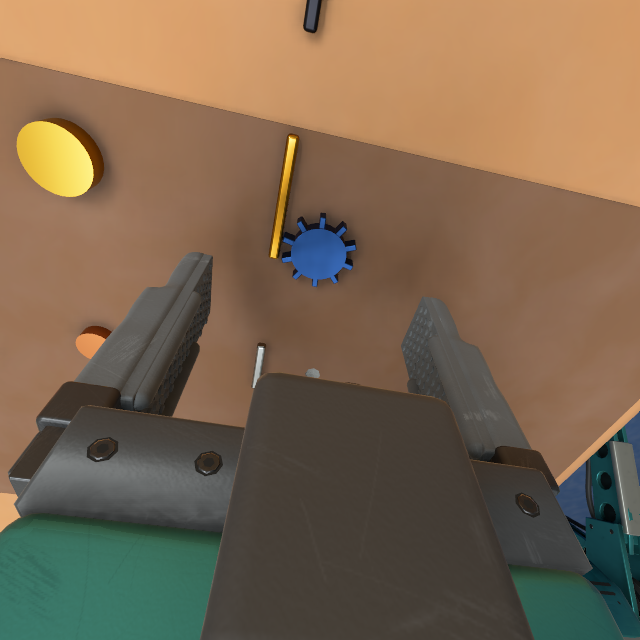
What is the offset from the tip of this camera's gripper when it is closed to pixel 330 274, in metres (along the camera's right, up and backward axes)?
(0.007, 0.015, -0.019)

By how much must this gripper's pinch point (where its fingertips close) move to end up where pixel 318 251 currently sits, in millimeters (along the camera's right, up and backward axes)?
(2, 25, -12)

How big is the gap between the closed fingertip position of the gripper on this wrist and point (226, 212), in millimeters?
58

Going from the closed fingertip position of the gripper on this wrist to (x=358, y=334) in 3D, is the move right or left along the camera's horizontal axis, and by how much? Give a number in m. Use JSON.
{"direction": "right", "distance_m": 0.024}

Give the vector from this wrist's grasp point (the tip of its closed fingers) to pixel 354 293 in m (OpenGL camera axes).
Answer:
(0.020, 0.007, -0.033)

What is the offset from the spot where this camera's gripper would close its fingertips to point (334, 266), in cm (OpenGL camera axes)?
(0.9, 1.8, -1.6)

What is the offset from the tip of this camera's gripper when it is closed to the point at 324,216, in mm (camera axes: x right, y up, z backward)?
(4, 39, -5)

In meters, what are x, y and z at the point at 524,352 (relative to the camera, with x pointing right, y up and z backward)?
(0.118, -0.019, -0.214)

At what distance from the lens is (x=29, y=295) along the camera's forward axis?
0.194 meters

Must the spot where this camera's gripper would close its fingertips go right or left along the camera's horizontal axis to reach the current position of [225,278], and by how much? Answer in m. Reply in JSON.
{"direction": "left", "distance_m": 0.045}

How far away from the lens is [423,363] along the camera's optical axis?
14.1 cm

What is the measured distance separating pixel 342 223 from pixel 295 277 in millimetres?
34

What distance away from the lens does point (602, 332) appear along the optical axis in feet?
0.672

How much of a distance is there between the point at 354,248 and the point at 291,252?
2.9 cm

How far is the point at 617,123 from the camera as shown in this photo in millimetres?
146

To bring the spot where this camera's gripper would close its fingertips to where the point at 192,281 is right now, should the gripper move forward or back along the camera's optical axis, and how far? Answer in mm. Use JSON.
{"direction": "back", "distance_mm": 31}

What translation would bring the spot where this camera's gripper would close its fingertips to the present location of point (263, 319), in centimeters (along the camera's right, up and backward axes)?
(-2.8, -0.7, -4.4)

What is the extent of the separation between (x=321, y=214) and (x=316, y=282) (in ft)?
0.108

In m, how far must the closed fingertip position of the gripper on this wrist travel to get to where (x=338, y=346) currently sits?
0.060

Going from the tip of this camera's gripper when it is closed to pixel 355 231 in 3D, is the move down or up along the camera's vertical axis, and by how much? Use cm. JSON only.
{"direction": "up", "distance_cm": 3.4}
